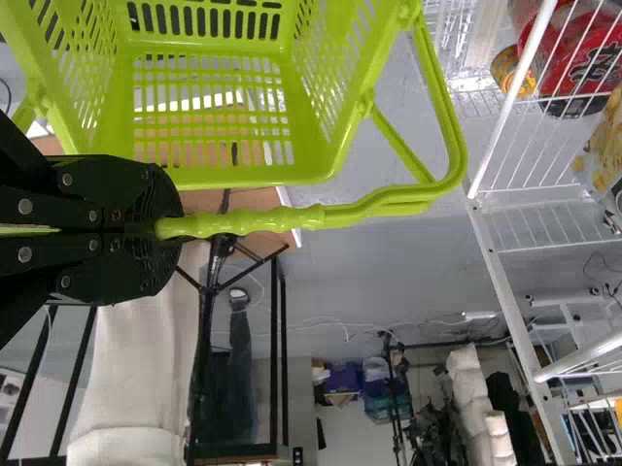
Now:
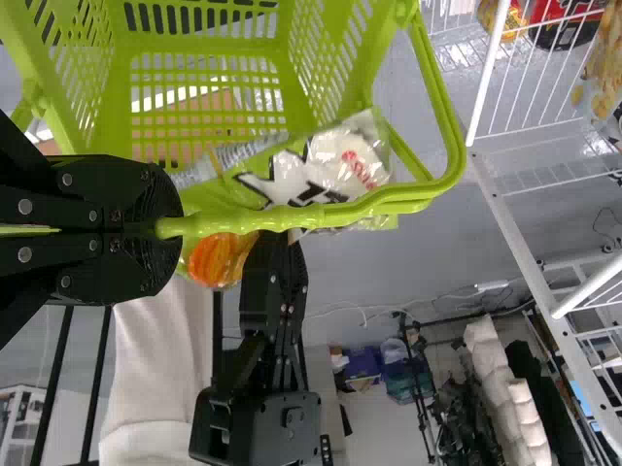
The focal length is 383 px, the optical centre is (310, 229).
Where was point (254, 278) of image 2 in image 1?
moved
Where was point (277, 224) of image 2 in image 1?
moved
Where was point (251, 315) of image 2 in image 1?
moved
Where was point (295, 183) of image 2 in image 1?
moved
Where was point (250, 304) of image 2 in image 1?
moved
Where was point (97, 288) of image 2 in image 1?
on the gripper
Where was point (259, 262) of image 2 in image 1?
moved
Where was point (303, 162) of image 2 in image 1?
moved
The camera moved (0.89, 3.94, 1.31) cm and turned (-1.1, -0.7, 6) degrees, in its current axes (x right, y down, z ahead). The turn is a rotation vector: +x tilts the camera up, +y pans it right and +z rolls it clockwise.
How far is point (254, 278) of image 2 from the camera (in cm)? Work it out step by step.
Match in image 1: it moved, so can't triangulate
Depth by eye ≈ 25.4 cm
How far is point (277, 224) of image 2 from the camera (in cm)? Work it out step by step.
Match in image 1: it moved, so can't triangulate
Depth by eye ≈ 18.7 cm
